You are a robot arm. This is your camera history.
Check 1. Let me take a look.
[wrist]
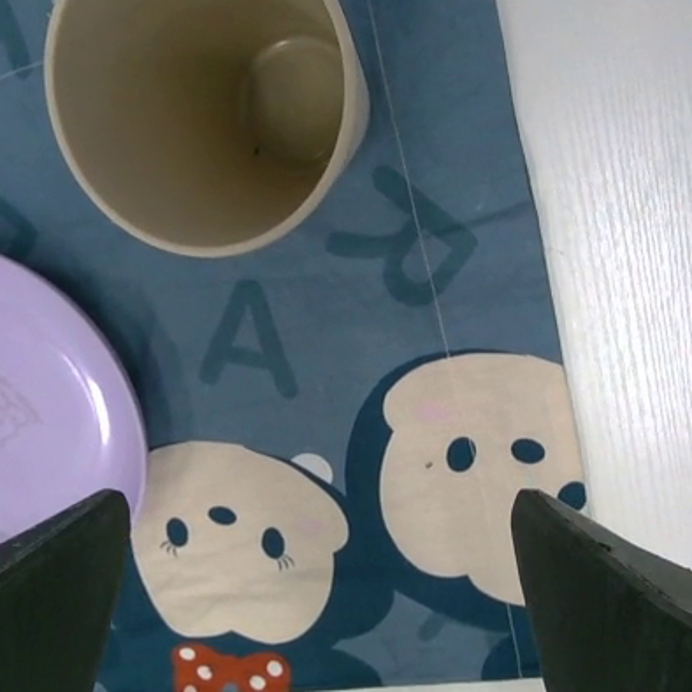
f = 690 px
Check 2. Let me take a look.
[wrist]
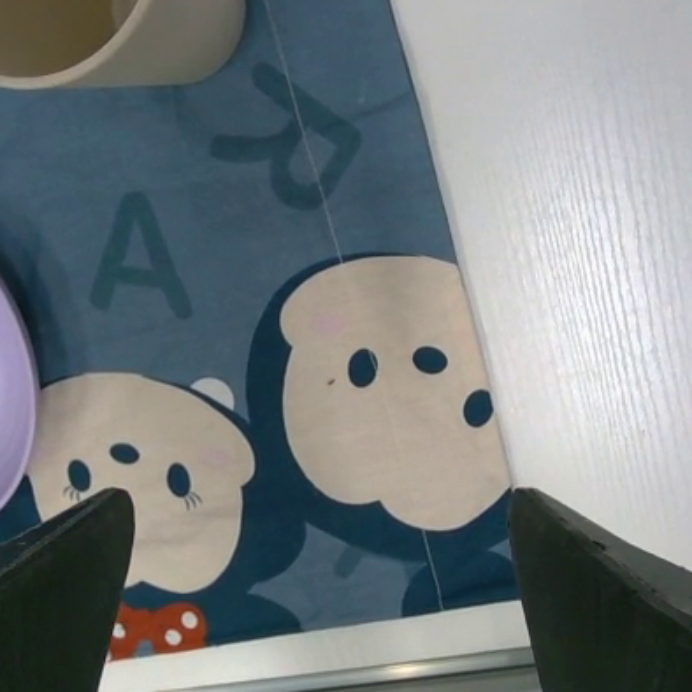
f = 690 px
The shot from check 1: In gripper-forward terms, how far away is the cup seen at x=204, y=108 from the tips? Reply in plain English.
Only counting the approach direction, the cup seen at x=204, y=108 is forward of the fingertip plane by 17.9 cm.
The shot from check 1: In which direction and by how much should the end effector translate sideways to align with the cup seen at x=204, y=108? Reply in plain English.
Taken left-right from the claw, the cup seen at x=204, y=108 is located 4.7 cm to the left.
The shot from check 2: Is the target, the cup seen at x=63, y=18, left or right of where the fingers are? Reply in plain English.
The lateral correction needed for the cup seen at x=63, y=18 is to the left.
